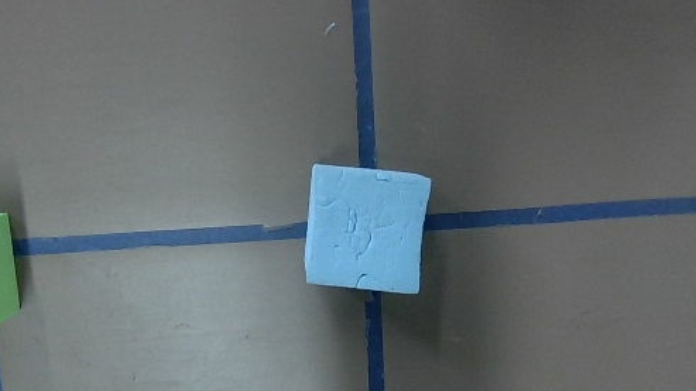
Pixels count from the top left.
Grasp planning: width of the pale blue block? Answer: 5.7 centimeters
